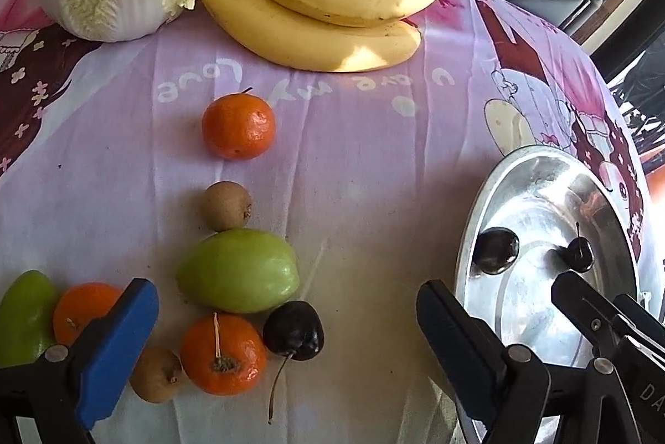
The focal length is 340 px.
**Question:** Panning which way, right or left, would be a mistake if you want the small brown fruit near <226, 204> centred in the shot?
**Answer:** right

**Question:** Suppose a robot must pull the cartoon-printed cloth near <5, 144>, not push it, so it lines up with the image centre. Which side of the cartoon-printed cloth near <5, 144> should the gripper hold, right or left?
**Answer:** right

